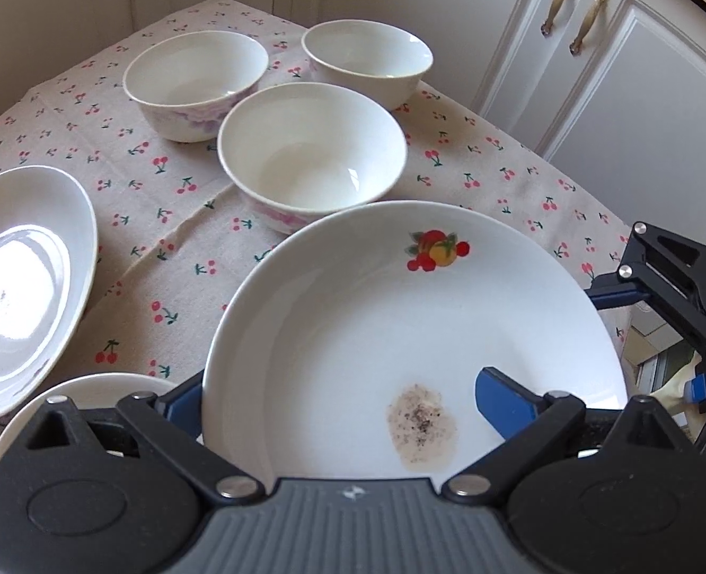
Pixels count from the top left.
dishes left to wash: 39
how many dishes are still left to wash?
39 dishes
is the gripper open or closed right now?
it's open, with its two jaws spread well apart.
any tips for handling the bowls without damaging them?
grip them gently by the rim and set them down softly so they don't chip.
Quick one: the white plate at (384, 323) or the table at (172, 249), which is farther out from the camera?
the table
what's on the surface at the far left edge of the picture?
a shiny white plate
